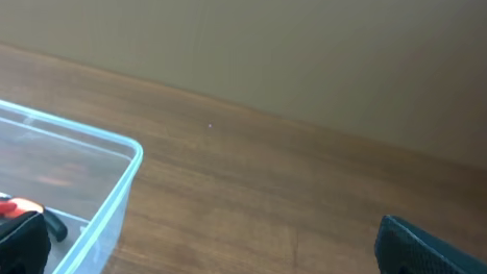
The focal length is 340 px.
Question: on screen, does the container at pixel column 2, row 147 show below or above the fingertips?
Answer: above

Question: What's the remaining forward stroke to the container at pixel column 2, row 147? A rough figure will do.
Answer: around 26 cm

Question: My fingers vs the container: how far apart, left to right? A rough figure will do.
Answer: 25 cm left

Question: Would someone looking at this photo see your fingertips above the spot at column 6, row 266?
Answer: yes

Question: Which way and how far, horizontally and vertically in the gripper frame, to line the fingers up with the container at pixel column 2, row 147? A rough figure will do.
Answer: 25 cm left; 14 cm down

